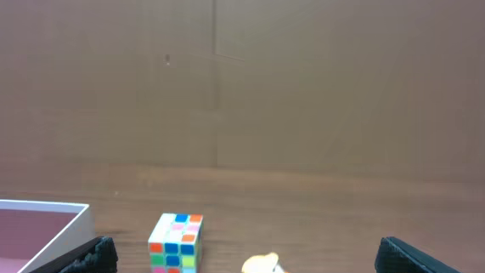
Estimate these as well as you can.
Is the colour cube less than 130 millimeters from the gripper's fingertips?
nope

